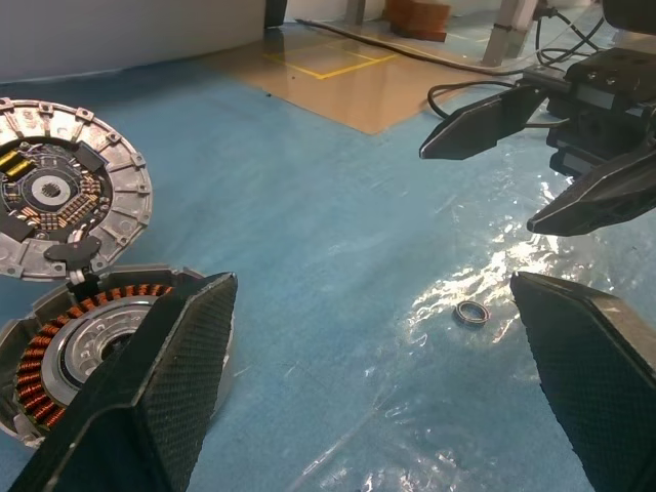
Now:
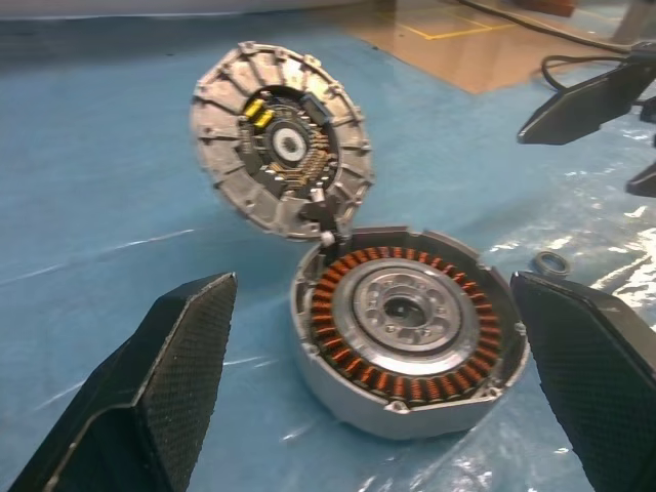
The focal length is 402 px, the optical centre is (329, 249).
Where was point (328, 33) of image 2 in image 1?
[218, 82]
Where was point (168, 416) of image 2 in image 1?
on the gripper
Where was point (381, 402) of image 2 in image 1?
out of view
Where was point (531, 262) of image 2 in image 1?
[453, 315]
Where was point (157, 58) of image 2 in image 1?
hidden
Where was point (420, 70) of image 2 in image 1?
[316, 114]
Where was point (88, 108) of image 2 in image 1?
out of view
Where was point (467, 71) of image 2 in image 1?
[361, 109]
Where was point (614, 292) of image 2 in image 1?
hidden
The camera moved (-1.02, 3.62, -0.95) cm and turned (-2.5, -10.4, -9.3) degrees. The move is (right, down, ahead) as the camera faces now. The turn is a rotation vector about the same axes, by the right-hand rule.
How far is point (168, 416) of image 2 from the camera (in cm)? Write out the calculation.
In image 1: it moves with the camera, so can't triangulate
Depth ≈ 6.5 cm
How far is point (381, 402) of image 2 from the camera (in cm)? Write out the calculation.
In image 1: out of view, so can't triangulate
Depth ≈ 13.0 cm
